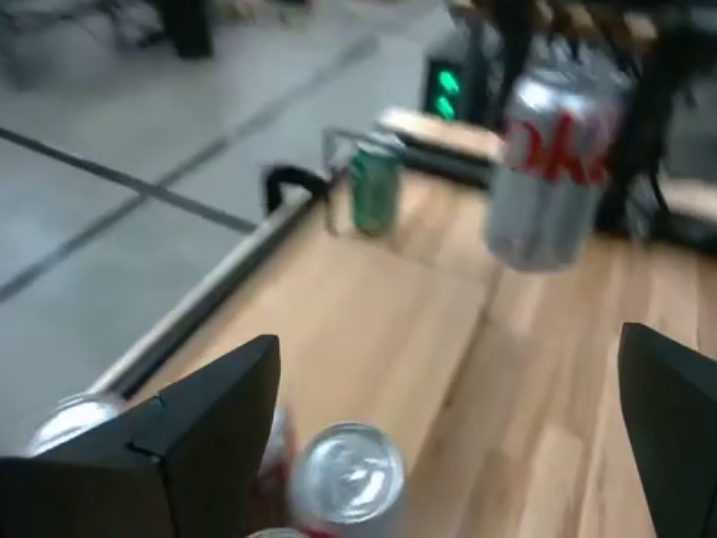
<question>The spot at (0, 250) and the spot at (126, 62): distance in cm? No need to be exact. Don't use digits.</question>
<answer>One hundred eighty-seven centimetres.</answer>
<question>The spot at (214, 341) and the spot at (350, 26): distance in cm? No need to be exact. Don't use digits.</question>
<answer>Three hundred eighty-three centimetres.</answer>
<question>The spot at (159, 141) and the spot at (11, 120): distance in cm? No need to be exact. Don't use digits.</question>
<answer>Eighty-five centimetres.</answer>
<question>What's the z-distance of the spot at (159, 141) from the camera in cm? No need to be exact. Don't use digits.</question>
<answer>Two hundred fifty-one centimetres.</answer>
<question>The spot at (424, 198) or the spot at (11, 120), which one's closer?</question>
<answer>The spot at (424, 198).</answer>
<question>Looking at this photo, what's the depth of the spot at (350, 26) in cm? No need to be exact. Don't use digits.</question>
<answer>Three hundred seventy-nine centimetres.</answer>
<question>Farther one, the spot at (126, 62) or the spot at (0, 250)?</question>
<answer>The spot at (126, 62).</answer>
<question>How far is the spot at (214, 341) from where the picture was taken in cm? No need to be exact. Don't use digits.</question>
<answer>Fifty-one centimetres.</answer>
